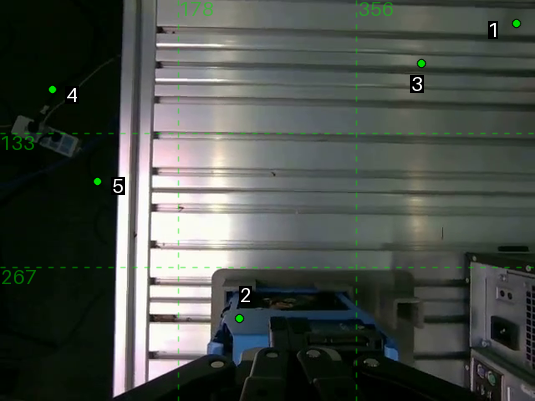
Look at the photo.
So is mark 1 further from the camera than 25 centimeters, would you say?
Yes
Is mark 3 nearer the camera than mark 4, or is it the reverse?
Mark 3
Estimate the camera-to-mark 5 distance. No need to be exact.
About 115 centimeters
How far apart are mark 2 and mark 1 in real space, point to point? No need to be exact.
About 44 centimeters
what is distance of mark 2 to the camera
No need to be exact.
About 23 centimeters
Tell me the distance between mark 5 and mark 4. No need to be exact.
About 37 centimeters
